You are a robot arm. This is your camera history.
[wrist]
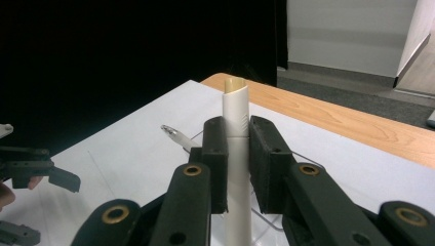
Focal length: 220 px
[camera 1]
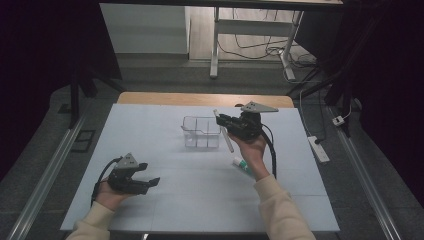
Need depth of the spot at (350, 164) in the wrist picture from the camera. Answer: 28.8 cm
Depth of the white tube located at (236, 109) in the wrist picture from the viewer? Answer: 9.2 cm
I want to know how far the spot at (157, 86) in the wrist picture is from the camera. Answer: 100.8 cm
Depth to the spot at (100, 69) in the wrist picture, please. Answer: 80.0 cm
